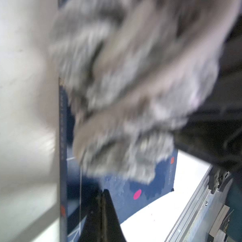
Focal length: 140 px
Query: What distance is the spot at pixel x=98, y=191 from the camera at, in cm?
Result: 9.6
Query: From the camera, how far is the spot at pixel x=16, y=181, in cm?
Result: 6.1
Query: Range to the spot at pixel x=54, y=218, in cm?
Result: 8.0
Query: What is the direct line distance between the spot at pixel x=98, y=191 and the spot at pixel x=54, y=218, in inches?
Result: 1.2
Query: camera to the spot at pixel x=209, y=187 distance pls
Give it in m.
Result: 0.355
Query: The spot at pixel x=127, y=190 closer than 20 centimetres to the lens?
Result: Yes
